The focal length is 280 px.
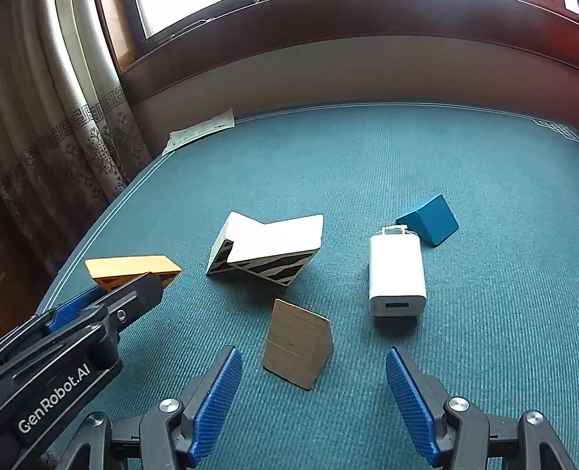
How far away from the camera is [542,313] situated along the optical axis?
0.345ft

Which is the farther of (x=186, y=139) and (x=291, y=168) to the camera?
(x=186, y=139)

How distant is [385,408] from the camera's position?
0.332ft

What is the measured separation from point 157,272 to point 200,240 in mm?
90

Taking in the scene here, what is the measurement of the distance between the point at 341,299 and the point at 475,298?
0.079m

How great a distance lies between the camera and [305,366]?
121mm

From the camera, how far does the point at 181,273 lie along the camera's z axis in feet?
0.683

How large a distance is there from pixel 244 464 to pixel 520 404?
0.137 m

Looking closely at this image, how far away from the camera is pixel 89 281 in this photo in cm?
24.5

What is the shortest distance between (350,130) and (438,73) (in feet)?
0.819

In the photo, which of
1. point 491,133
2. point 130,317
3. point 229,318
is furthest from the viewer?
point 491,133

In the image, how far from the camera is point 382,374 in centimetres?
11.4

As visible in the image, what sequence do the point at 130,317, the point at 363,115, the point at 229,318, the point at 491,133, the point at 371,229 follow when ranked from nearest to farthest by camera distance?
the point at 130,317
the point at 229,318
the point at 371,229
the point at 491,133
the point at 363,115

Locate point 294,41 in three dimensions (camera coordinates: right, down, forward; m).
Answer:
(-0.002, -0.371, 0.433)

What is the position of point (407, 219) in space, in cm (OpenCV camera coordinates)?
(7.9, -1.2, 17.7)

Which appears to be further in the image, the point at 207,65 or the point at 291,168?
the point at 207,65

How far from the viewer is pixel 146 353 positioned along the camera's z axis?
158 millimetres

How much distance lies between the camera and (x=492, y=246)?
0.151 metres

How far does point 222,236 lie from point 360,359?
11.8 cm

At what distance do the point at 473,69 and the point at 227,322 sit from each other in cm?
54.3

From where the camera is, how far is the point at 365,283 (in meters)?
0.157

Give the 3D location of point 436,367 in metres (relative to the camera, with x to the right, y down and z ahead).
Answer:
(0.070, 0.062, 0.108)

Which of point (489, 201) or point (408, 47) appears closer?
point (489, 201)
